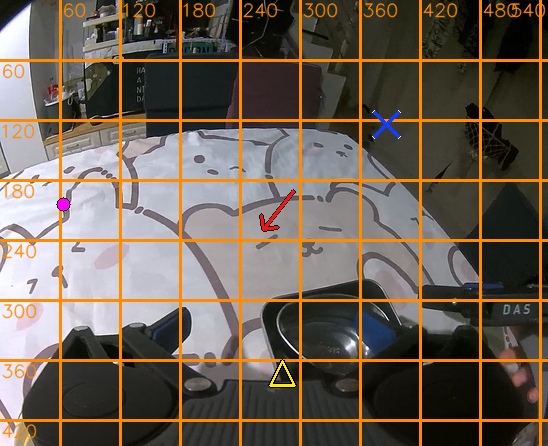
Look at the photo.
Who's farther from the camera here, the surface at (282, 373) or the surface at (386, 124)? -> The surface at (386, 124)
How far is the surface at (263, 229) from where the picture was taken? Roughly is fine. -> Approx. 340 millimeters
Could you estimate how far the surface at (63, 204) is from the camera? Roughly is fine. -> Approx. 294 millimeters
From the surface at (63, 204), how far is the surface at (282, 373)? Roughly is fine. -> Approx. 389 millimeters
